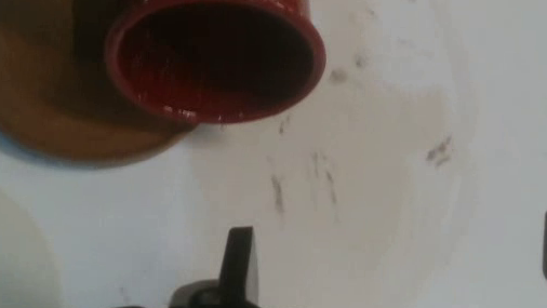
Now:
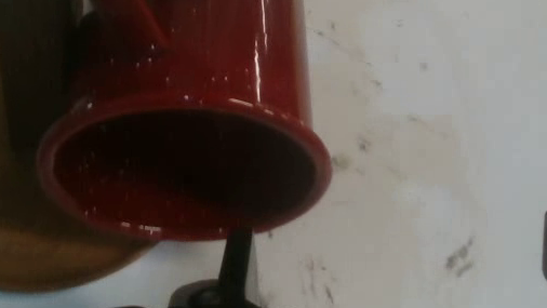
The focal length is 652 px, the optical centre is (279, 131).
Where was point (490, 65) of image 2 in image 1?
out of view
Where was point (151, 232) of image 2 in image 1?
[188, 116]
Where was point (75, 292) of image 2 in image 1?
[128, 169]
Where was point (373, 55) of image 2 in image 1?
out of view
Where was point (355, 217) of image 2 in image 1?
[351, 119]
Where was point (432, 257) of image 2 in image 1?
[416, 152]
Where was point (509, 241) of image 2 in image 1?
[482, 141]
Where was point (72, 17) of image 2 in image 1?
out of view
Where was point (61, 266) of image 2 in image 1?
[117, 147]
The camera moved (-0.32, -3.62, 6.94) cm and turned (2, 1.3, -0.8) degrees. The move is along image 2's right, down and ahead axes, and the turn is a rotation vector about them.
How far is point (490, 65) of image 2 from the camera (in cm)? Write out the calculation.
Match in image 1: out of view, so can't triangulate
Estimated depth ~ 39.9 cm
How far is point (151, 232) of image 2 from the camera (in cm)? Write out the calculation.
Match in image 1: (188, 116)
Lens distortion: small
Corrected for the turn = (188, 116) rotated by (-2, -1.3, 0.8) degrees = (173, 137)
Parallax in y = 137 - 232 = -95 px
Pixels from centre = 137 - 131 = 6 px
Depth = (focal length * move down - pixels from centre * move ahead) / parallax = (652 * (-3.62) - 6 * 6.94) / (-95) = (-2360.24 - 41.64) / (-95) = -2401.88 / (-95) = 25.3 cm
